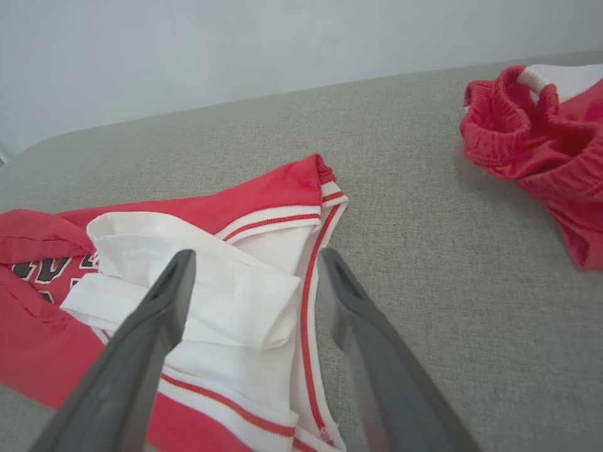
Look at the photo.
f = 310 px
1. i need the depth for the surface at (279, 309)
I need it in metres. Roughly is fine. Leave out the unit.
0.14
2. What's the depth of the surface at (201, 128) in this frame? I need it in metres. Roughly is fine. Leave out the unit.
0.35
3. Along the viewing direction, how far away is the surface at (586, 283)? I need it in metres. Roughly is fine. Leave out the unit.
0.16
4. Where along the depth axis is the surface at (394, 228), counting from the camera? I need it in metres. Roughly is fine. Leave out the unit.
0.20
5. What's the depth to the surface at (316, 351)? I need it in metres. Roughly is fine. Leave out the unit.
0.16
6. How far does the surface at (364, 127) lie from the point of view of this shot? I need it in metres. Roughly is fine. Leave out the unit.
0.27
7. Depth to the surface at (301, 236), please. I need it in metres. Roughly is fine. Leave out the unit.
0.18
